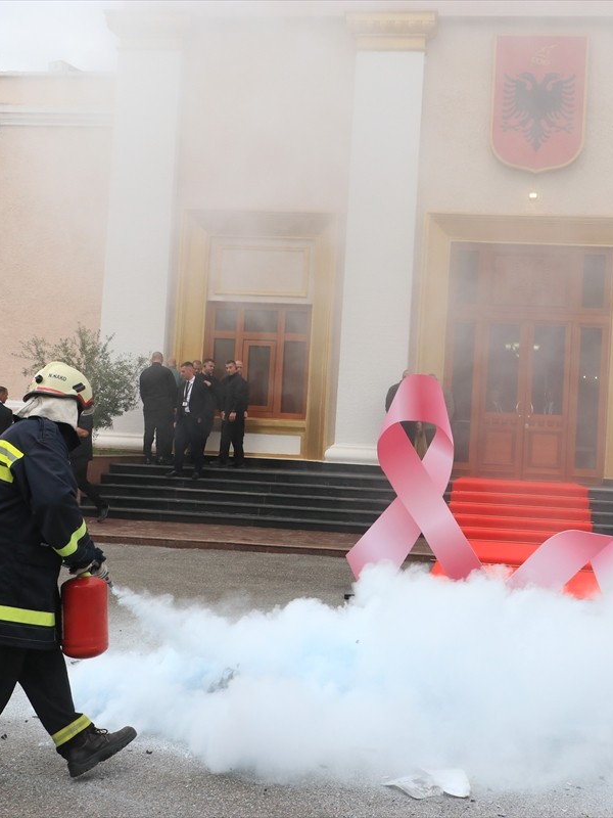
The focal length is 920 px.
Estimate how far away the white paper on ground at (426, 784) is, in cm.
322.5
